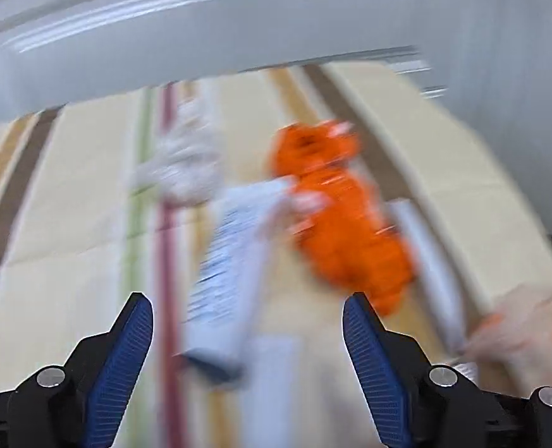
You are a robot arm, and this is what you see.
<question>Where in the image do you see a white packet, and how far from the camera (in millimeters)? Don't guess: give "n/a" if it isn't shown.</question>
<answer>(233, 263), 180 mm</answer>
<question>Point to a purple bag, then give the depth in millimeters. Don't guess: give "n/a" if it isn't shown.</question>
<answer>n/a</answer>
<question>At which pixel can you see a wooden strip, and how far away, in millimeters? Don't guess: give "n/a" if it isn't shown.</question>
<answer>n/a</answer>
